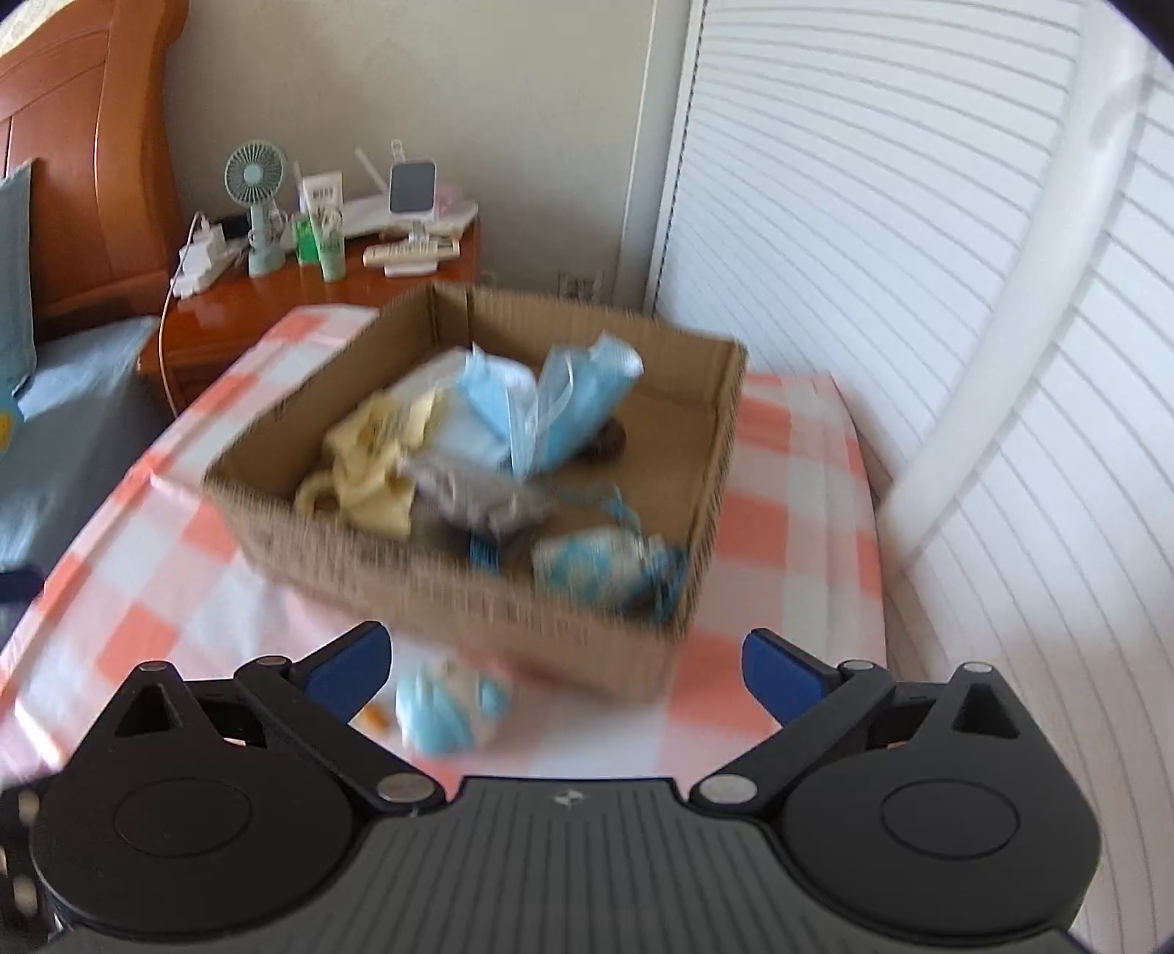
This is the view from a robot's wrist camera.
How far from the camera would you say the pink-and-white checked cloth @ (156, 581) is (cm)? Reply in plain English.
About 28.2 cm.
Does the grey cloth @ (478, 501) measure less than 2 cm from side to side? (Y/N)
N.
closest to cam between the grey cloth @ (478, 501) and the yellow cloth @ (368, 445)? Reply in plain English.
The nearer one is the grey cloth.
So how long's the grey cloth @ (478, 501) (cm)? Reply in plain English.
That's around 8.2 cm.
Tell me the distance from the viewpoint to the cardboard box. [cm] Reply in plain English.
Roughly 39.7 cm.
